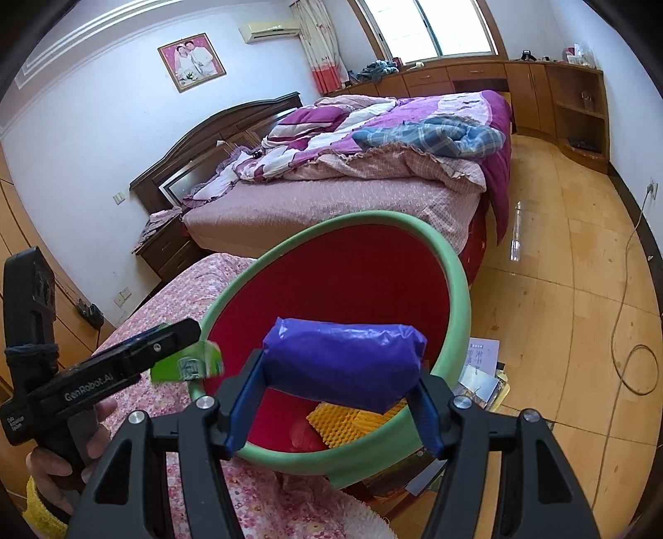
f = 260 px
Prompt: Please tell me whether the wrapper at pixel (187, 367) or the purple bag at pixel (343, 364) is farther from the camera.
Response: The wrapper, it's more distant.

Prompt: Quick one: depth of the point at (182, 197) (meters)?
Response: Its depth is about 1.758 meters.

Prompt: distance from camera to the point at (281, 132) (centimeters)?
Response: I'd say 148.3 centimeters.

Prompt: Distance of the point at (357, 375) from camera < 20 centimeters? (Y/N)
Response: Y.

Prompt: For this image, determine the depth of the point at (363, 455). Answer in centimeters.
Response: It's about 11.4 centimeters away.

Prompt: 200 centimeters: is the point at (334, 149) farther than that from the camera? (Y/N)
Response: N.

